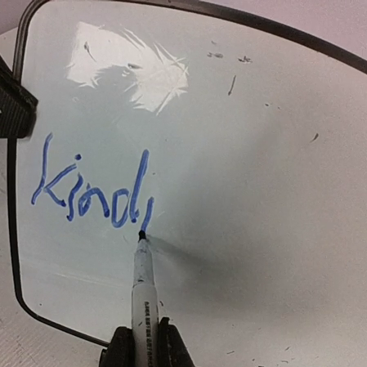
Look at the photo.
* **the marker located at (144,294) alignment move from the tool axis:** Left 0.2cm / up 1.2cm.
* **camera-to-marker located at (144,294) distance:** 9.9cm.
